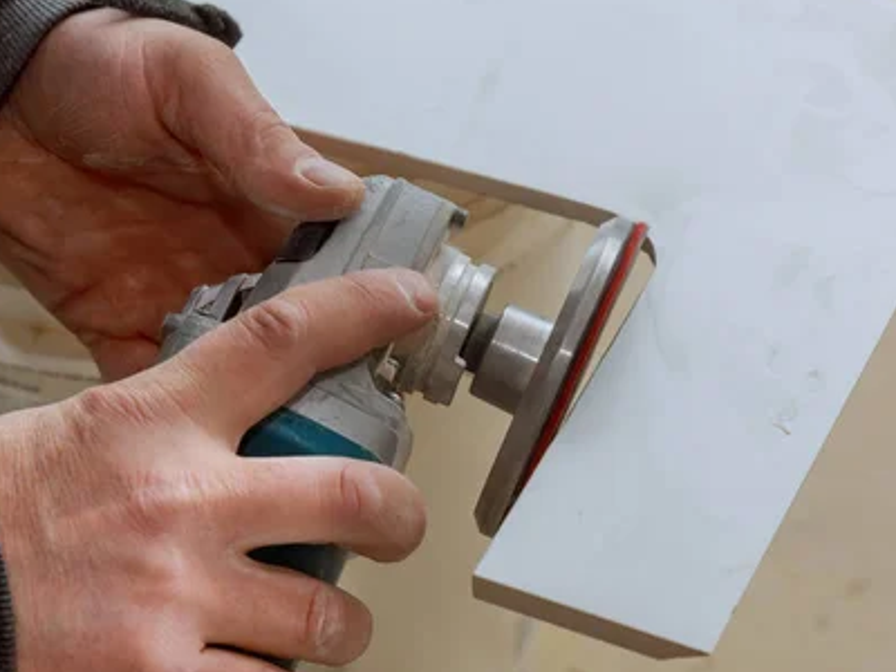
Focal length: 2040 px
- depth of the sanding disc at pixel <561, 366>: 0.590 m.
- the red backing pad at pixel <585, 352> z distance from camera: 0.594 m.
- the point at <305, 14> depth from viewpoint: 0.709 m.
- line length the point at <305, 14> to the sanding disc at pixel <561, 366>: 0.186 m.
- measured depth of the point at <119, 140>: 0.690 m.
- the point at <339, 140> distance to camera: 0.671 m.
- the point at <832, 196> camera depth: 0.654 m.
